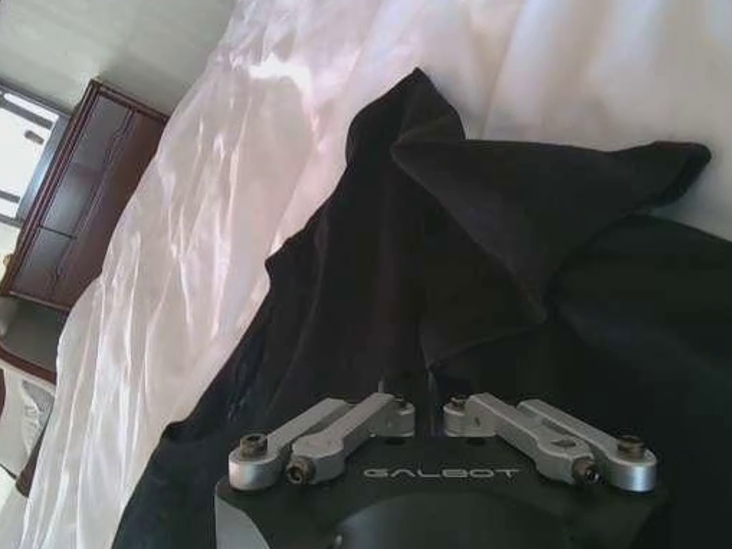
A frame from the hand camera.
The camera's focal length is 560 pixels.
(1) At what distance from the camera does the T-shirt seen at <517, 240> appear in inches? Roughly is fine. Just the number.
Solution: 8
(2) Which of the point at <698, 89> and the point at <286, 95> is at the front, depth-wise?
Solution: point at <698, 89>
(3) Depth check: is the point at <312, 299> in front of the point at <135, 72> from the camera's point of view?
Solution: Yes
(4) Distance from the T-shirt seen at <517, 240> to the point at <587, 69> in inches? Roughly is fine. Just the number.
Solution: 4
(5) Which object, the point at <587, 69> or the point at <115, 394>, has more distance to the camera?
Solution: point at <115, 394>
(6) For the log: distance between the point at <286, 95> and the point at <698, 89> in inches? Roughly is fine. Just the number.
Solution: 19
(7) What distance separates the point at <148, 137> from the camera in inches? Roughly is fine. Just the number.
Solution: 110
